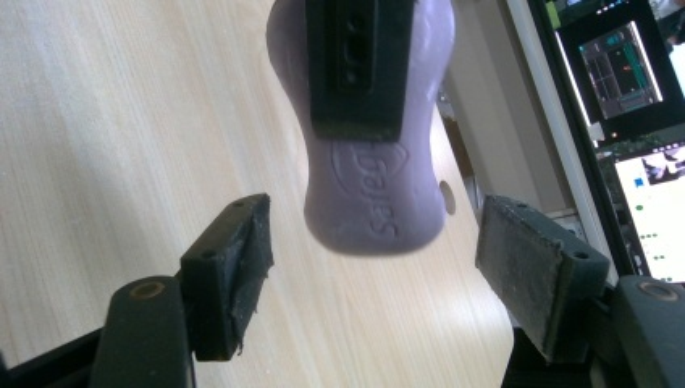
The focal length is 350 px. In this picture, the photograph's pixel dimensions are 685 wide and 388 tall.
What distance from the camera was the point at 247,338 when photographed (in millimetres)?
202

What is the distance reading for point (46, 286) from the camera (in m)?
0.140

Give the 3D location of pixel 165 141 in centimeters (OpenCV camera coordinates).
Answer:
(-9.8, -2.9, 19.5)

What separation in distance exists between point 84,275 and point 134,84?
0.334 ft

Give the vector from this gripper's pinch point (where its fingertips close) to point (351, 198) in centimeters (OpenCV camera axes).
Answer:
(-0.6, -0.5, 0.0)

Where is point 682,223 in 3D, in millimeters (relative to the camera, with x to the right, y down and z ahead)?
(741, 66, 760)

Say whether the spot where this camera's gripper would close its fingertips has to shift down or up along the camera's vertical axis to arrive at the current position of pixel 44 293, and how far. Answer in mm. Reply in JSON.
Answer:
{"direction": "down", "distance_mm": 33}

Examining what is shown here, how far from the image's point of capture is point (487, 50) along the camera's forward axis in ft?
2.903

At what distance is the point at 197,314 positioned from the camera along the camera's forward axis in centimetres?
7.1

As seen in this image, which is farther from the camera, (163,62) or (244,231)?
(163,62)

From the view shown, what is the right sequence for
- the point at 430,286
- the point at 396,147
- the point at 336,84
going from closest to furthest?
1. the point at 336,84
2. the point at 396,147
3. the point at 430,286

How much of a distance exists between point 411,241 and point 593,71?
99.6 cm

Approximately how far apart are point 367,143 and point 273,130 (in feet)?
0.560

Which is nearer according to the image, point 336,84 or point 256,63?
point 336,84

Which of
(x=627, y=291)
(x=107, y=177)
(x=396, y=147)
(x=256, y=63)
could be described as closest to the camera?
(x=627, y=291)

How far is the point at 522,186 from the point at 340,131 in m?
0.919

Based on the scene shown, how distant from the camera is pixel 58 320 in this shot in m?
0.140

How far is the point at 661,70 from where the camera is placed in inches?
30.37

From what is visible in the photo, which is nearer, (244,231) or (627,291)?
(627,291)

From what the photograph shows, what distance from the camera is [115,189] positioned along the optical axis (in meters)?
0.168

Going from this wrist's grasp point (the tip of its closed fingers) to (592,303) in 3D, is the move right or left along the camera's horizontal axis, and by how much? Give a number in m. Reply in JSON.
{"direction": "right", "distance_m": 0.036}

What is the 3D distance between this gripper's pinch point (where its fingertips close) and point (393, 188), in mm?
11

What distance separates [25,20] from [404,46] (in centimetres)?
18.7

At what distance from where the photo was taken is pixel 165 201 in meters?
0.186

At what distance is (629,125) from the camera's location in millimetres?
818

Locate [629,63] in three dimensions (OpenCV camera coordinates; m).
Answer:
(0.667, -0.301, 0.809)

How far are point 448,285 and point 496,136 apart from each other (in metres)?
0.607
